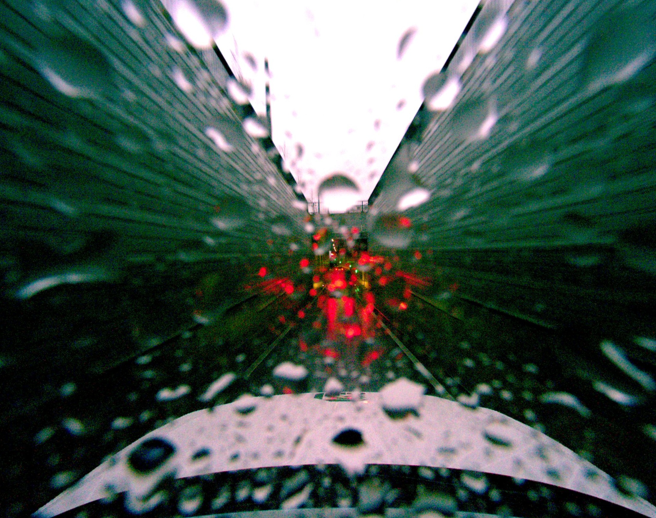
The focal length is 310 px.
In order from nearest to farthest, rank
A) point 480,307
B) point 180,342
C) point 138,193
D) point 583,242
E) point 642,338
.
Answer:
point 642,338, point 583,242, point 138,193, point 180,342, point 480,307

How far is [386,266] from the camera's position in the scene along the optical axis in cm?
1689

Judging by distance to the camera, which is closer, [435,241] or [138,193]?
[138,193]

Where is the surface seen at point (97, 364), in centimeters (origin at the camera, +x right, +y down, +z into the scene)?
(-211, 95, 288)

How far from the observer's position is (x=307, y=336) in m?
7.90

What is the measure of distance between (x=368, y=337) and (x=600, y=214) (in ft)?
18.0

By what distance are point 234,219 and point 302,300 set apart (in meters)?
11.7

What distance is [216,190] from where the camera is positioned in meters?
6.02

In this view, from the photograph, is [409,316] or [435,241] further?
[409,316]

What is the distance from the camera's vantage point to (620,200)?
2819mm

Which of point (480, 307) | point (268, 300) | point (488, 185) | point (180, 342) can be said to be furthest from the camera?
point (268, 300)

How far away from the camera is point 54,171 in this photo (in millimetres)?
2592

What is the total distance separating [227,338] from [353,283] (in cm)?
1546

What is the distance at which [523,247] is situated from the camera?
4328 millimetres

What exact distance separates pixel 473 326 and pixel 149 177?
19.3 ft

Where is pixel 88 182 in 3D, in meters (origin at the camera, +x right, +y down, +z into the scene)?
(-2.17, -0.68, 2.92)

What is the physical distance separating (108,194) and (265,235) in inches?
267

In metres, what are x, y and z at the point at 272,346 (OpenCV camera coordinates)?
(-1.25, 1.93, 6.97)

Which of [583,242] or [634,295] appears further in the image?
[583,242]

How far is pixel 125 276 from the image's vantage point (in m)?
3.40

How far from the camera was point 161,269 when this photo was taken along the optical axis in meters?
4.04

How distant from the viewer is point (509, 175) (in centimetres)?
464

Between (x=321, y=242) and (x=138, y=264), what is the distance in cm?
2941
